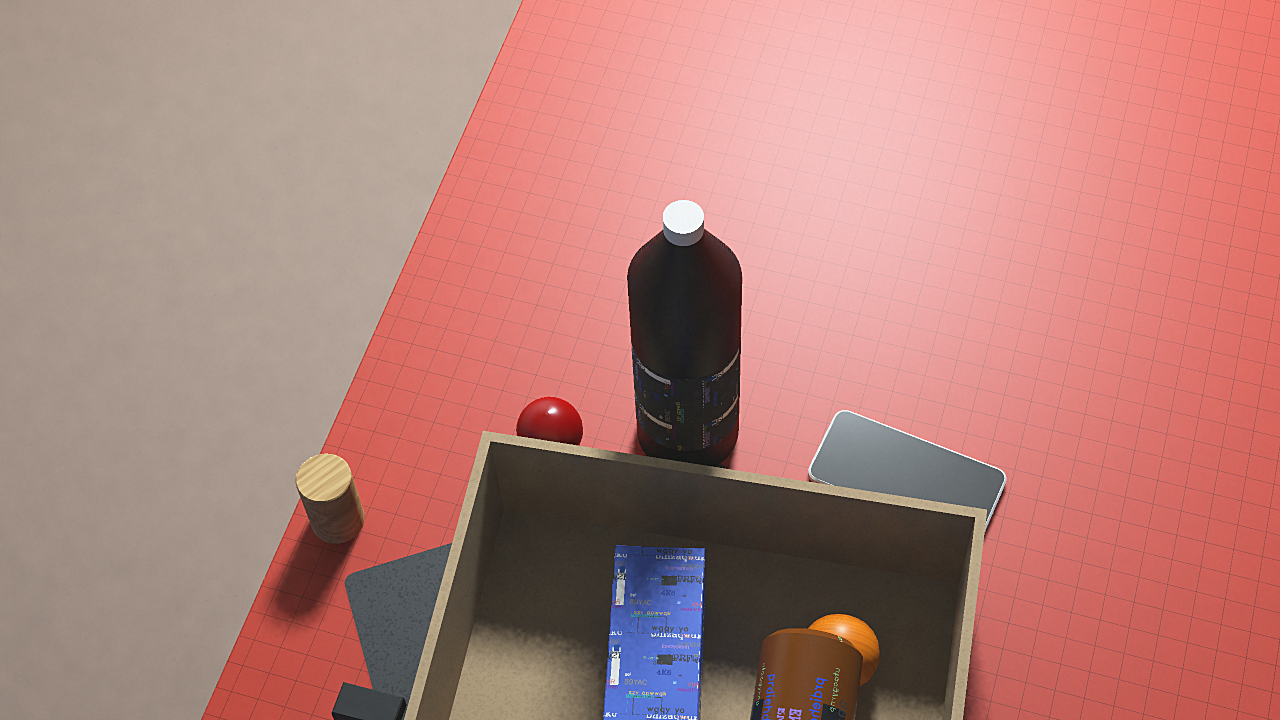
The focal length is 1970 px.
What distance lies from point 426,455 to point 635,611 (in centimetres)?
28.5

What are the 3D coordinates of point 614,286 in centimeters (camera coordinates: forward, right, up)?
(178.1, -2.3, 6.6)

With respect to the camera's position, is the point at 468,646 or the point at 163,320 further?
the point at 163,320

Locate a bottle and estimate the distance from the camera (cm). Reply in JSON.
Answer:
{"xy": [686, 340], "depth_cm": 149.7}

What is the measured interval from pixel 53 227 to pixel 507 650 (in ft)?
5.41

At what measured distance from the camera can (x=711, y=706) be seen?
1.56 m

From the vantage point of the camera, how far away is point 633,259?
1.51m

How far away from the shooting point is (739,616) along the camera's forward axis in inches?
63.12

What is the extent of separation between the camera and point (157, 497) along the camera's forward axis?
272.8 centimetres

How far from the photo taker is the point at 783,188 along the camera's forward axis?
72.18 inches

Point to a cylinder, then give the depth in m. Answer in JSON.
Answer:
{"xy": [330, 498], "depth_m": 1.590}

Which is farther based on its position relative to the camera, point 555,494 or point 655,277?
point 555,494

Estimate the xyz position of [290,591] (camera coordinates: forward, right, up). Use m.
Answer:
(1.631, -0.289, -0.192)

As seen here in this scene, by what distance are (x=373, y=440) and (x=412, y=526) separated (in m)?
0.09

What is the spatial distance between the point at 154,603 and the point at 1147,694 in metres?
1.51

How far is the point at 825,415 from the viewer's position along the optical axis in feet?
5.59

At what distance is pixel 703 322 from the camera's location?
4.856 ft

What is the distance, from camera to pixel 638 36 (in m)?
1.94
